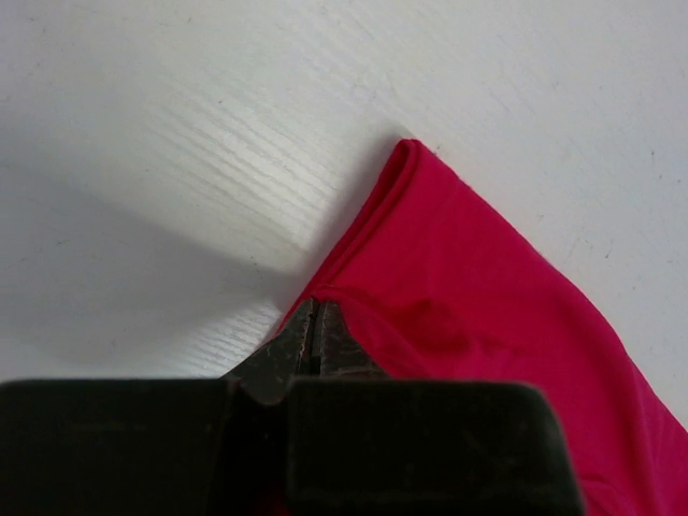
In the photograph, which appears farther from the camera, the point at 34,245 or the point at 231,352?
the point at 231,352

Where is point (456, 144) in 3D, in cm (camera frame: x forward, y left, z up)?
(17.4, -5.0, 4.9)

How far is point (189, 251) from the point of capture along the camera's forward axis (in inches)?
5.52

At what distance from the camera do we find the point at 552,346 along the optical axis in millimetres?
235

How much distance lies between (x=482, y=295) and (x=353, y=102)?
107mm

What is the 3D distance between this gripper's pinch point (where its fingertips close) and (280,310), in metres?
0.02

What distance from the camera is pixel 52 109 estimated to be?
0.11 metres

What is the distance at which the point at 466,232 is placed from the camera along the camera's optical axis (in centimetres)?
18.2

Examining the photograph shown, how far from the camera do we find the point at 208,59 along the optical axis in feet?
0.41

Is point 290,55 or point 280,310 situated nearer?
point 290,55

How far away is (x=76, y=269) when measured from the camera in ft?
0.42

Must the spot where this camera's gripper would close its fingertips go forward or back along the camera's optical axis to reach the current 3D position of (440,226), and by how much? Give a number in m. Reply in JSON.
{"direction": "forward", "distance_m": 0.025}

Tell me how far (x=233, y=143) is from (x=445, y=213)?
0.09 m

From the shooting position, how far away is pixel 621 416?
292 mm

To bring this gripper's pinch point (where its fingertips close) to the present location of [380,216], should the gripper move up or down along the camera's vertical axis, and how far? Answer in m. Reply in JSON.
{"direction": "up", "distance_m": 0.034}

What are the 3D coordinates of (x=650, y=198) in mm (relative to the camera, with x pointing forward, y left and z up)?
(246, -185, 38)

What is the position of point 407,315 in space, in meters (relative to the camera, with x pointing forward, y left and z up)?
(0.182, -0.031, -0.023)

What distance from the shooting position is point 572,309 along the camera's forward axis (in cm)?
22.8

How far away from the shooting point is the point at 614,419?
291mm

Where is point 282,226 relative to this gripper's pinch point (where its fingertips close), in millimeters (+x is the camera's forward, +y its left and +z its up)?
(2, 14, 30)

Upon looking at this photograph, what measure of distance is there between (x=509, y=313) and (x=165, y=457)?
20.5 cm

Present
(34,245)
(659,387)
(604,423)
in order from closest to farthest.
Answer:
(34,245)
(604,423)
(659,387)

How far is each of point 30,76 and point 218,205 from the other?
0.06m

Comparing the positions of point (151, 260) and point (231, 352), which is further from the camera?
point (231, 352)

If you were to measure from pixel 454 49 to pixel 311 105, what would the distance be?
0.208 feet

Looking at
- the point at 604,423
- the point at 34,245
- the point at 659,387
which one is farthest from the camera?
the point at 659,387

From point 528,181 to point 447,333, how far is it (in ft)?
0.27
